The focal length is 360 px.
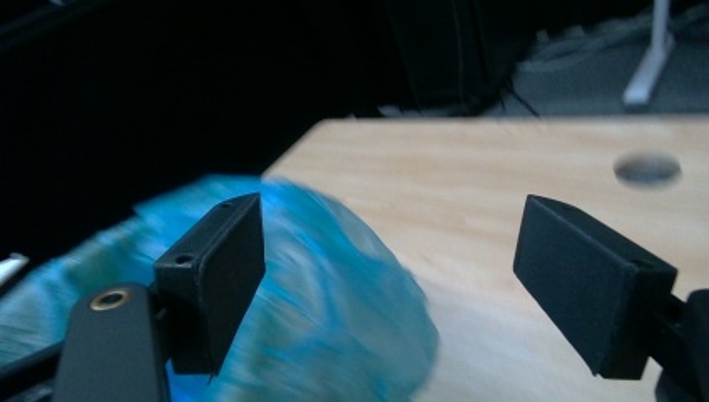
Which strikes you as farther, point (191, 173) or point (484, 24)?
point (484, 24)

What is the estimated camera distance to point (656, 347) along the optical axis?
0.219 feet

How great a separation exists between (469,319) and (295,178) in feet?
1.318

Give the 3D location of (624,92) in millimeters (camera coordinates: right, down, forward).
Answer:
(1056, -420, 1407)

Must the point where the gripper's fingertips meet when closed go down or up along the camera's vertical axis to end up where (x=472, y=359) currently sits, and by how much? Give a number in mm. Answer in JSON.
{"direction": "down", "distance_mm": 116}

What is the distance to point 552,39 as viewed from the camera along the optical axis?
1.957 metres

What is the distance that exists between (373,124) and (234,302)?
605 mm

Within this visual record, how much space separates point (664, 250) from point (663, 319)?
0.289 meters

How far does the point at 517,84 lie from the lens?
5.808 feet

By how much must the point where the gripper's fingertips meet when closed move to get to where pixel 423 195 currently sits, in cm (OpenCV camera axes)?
(7.9, -1.3, 34.2)

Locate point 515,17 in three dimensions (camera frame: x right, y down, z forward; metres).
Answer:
(0.773, -0.873, 1.723)

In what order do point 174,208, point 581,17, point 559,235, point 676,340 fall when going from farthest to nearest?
point 581,17
point 174,208
point 559,235
point 676,340

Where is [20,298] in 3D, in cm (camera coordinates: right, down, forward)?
(-19.7, 5.8, 21.4)

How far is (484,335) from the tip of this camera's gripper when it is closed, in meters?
0.227

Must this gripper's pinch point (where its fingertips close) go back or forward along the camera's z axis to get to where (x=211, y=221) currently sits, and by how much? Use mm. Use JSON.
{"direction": "back", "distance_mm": 30}

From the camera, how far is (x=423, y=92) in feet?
5.458

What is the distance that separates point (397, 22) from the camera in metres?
1.485

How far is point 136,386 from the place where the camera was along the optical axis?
47mm

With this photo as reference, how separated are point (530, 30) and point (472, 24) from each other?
69.8 centimetres

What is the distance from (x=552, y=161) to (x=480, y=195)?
88mm

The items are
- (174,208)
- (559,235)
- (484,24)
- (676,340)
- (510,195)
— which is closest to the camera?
(676,340)

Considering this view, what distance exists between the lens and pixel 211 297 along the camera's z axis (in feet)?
0.227

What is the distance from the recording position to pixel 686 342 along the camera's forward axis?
0.198 feet

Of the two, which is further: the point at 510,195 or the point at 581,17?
the point at 581,17

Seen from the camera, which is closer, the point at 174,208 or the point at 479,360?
the point at 174,208

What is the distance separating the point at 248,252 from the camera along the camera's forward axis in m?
0.089
